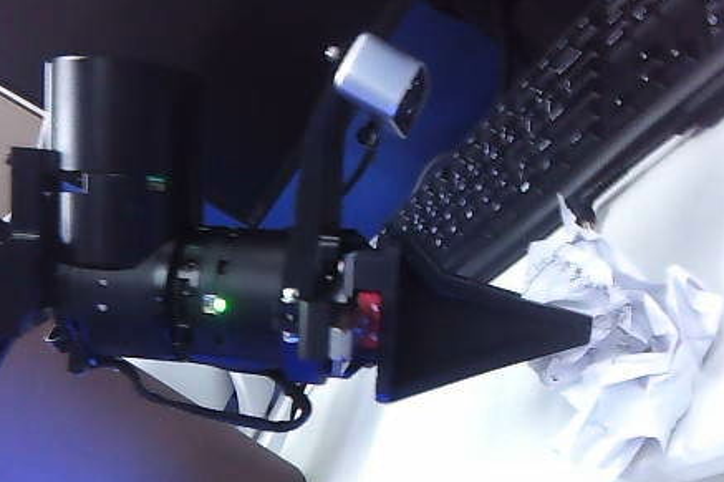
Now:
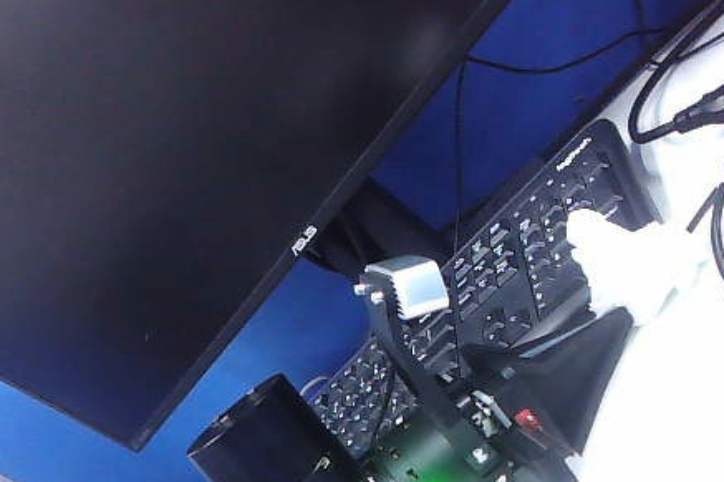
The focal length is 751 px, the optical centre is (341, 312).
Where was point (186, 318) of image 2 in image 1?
[293, 78]
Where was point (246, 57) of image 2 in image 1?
out of view
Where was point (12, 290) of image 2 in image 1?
[114, 51]
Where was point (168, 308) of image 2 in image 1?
[273, 67]
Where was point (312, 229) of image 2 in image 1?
out of view
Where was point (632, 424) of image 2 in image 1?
out of view
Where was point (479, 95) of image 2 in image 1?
out of view
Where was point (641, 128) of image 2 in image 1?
out of view
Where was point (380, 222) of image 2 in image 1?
out of view
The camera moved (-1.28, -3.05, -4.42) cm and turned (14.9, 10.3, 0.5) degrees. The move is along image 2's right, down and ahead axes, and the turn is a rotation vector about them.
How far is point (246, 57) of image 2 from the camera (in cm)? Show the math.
Same point in image 1: out of view, so can't triangulate
Estimated depth ≈ 48.7 cm
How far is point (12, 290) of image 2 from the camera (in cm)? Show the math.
Same point in image 1: (114, 51)
Lens distortion: small
Without the rotation = (114, 51) rotated by (-14.9, -10.3, -0.5) degrees = (-28, 248)
Parallax in y = 248 − 290 = -42 px
Pixels from centre = 248 − 312 = -64 px
Depth = (focal length × move down − pixels from centre × move ahead) / parallax = (751 × (-3.05) − (-64) × (-4.42)) / (-42) = (-2290.55 − 282.88) / (-42) = -2573.43 / (-42) = 61.3 cm
